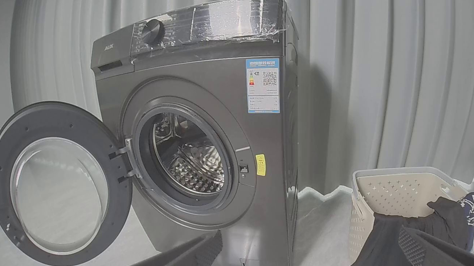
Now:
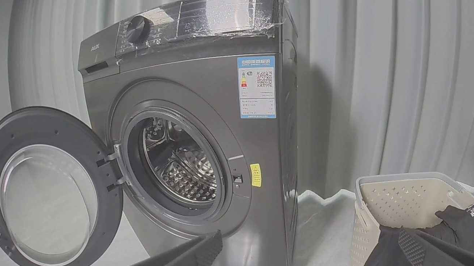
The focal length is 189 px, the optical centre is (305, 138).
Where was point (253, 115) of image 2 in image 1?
[259, 110]
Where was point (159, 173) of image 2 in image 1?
[166, 167]
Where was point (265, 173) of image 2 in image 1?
[269, 163]
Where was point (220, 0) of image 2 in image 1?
[231, 7]
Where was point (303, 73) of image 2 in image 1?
[303, 73]
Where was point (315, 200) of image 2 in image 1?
[315, 196]
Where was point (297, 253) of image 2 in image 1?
[297, 244]
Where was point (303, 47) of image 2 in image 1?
[304, 48]
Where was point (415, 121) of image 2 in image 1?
[410, 120]
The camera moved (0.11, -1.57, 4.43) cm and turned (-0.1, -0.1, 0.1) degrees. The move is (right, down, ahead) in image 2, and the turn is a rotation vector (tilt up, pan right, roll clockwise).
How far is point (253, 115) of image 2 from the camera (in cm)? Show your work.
Same point in image 1: (259, 110)
Lens distortion: small
Without the rotation = (259, 110) rotated by (0.1, 0.1, -0.1) degrees = (259, 110)
Disparity in x = 259 - 253 = 6 px, too small to triangulate
Depth by eye: about 34.0 cm
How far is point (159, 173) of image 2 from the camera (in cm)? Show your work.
Same point in image 1: (166, 167)
Lens distortion: too large to triangulate
Depth by eye: about 52.0 cm
